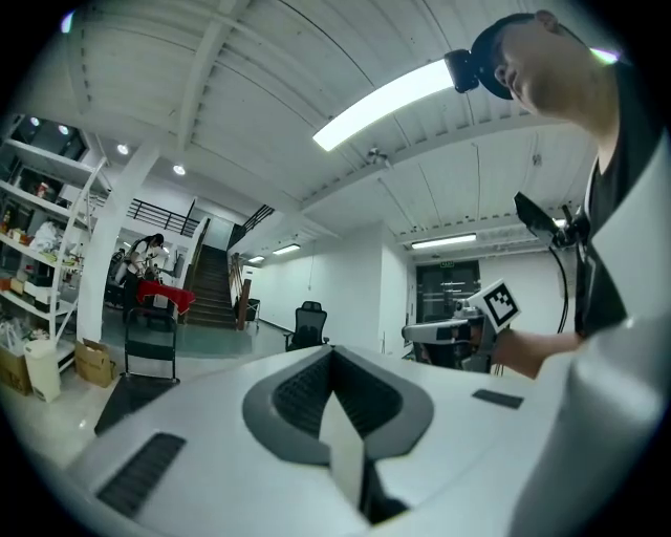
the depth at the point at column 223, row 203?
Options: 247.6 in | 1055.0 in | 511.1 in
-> 247.6 in
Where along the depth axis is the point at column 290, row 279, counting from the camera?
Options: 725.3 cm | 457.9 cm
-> 457.9 cm
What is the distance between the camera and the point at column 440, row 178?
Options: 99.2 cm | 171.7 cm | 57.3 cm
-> 171.7 cm
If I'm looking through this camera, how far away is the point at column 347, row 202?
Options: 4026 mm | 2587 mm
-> 2587 mm
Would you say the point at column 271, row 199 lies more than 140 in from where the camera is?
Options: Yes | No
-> No
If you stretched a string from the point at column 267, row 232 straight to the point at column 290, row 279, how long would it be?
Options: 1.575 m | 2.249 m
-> 1.575 m
